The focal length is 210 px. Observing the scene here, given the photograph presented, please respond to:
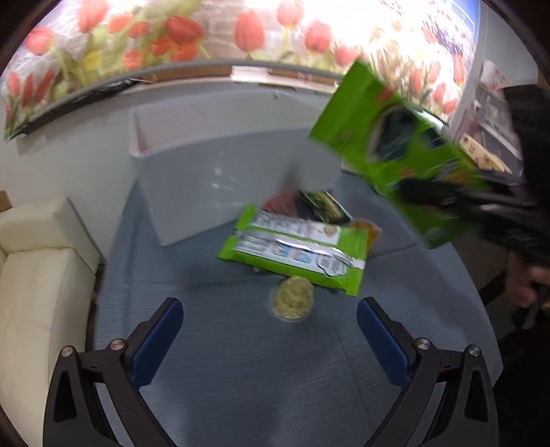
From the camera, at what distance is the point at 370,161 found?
133mm

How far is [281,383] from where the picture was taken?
6.04 inches

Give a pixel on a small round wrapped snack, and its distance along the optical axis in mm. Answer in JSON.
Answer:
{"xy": [292, 303], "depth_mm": 191}

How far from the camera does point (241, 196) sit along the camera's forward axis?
24.3 centimetres

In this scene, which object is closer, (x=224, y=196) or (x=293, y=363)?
(x=293, y=363)

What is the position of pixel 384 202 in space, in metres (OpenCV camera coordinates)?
(0.214, -0.067, 0.355)

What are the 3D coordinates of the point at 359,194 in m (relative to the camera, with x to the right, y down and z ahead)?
(0.161, -0.079, 0.356)

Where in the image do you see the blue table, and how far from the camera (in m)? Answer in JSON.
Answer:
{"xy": [241, 371], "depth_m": 0.157}

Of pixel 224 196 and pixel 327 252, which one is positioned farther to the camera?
pixel 224 196

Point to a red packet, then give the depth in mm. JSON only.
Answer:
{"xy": [280, 203], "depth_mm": 269}

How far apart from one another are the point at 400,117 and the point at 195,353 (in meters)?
0.244

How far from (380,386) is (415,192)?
0.185 m

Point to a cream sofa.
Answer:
(38,275)

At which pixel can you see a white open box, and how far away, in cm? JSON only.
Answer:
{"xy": [220, 179], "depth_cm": 20.7}

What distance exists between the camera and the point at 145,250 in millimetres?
219

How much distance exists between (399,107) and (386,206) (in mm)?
281

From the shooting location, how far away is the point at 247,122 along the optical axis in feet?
1.227

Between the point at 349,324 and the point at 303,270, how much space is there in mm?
79

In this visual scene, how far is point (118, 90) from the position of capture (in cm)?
29.8

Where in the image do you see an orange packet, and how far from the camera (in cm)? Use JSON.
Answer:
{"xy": [370, 229], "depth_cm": 23.0}

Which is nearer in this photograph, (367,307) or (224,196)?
(367,307)

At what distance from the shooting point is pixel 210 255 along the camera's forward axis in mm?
229

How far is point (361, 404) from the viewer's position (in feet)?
0.462
